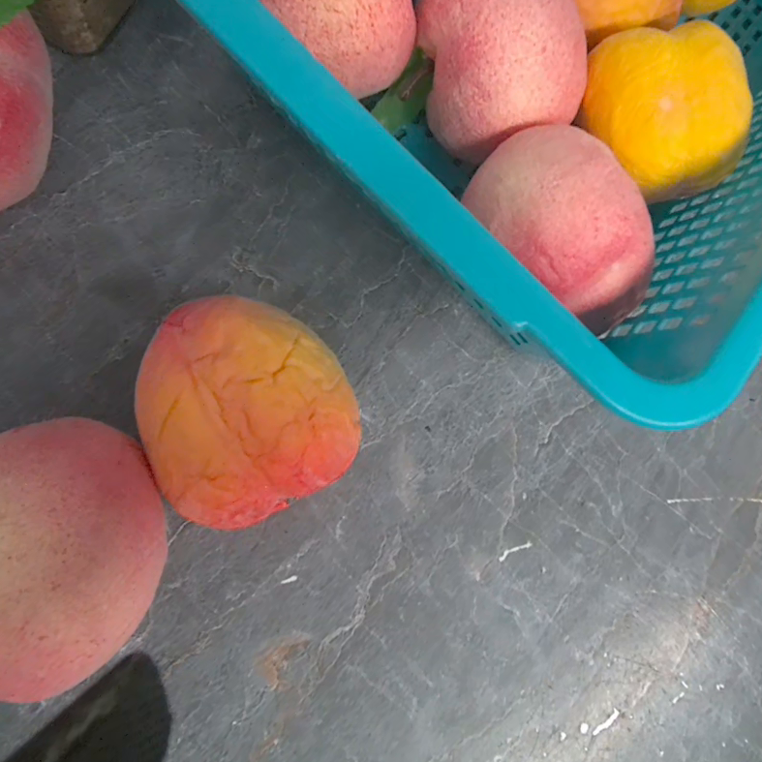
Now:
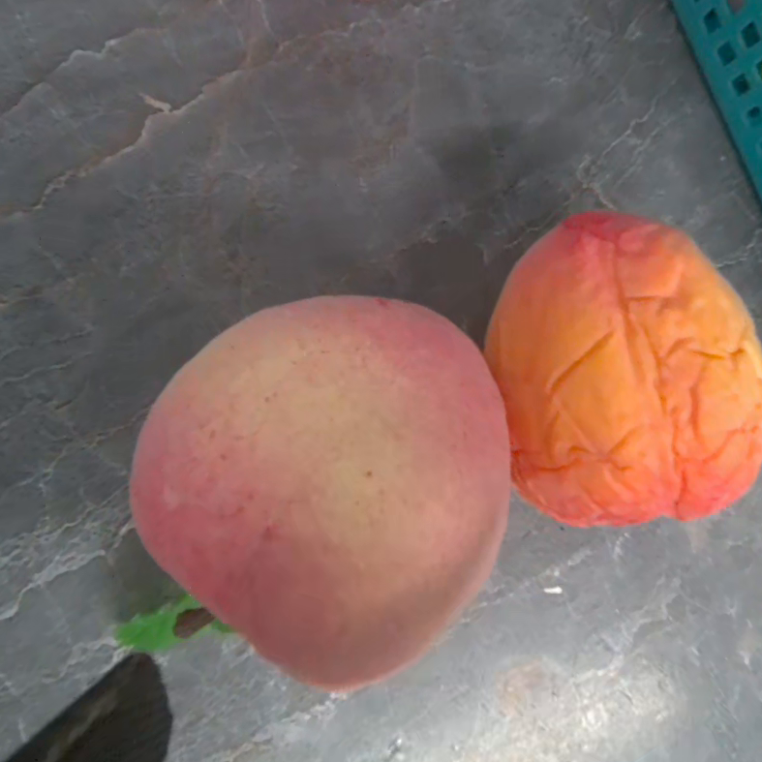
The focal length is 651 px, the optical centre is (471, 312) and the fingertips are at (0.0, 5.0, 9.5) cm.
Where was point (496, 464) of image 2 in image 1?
[112, 509]
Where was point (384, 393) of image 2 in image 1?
out of view
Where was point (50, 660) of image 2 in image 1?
out of view
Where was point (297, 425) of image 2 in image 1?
out of view
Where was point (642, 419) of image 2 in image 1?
[214, 441]
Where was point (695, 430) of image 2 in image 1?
[254, 434]
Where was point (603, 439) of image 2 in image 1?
[195, 463]
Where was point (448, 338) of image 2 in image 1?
[72, 435]
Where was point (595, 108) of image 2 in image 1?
[236, 209]
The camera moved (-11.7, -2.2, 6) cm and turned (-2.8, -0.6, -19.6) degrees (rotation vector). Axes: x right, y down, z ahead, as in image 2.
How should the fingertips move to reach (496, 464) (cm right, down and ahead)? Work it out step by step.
Match in image 1: (112, 509)
Lens distortion: small
Corrected for the turn = (112, 509) rotated by (2.8, 0.6, 19.6) degrees = (85, 346)
Shift in x = 85 - 496 = -411 px
Pixels from centre = 85 - 471 = -386 px
Depth = (focal length · move right - pixels from centre · move ahead) / shift = (651 · (-11.7) - (-386) · 6) / (-411) = (-7616.7 - (-2316)) / (-411) = -5300.7 / (-411) = 12.9 cm
Right of the camera ≈ 0.5 cm
Down from the camera ≈ 2.8 cm
Offset = (right, down, depth) - fingertips = (0.5, 2.8, 12.9) - (0.0, 5.0, 9.5) = (0.5, -2.2, 3.4) cm
Between the fingers? no
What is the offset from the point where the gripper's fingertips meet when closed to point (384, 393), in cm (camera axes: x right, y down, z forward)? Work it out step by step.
Match in image 1: out of view, so can't triangulate
Estimated depth ≈ 11.4 cm
Right of the camera = (x - centre x) · depth / focal length = (384 - 471) · 11.4 / 651 = -1.5 cm
Down from the camera = (y - centre y) · depth / focal length = (393 - 312) · 11.4 / 651 = 1.4 cm
Offset = (right, down, depth) - fingertips = (-1.5, 1.4, 11.4) - (0.0, 5.0, 9.5) = (-1.5, -3.6, 1.9) cm
Between the fingers? no
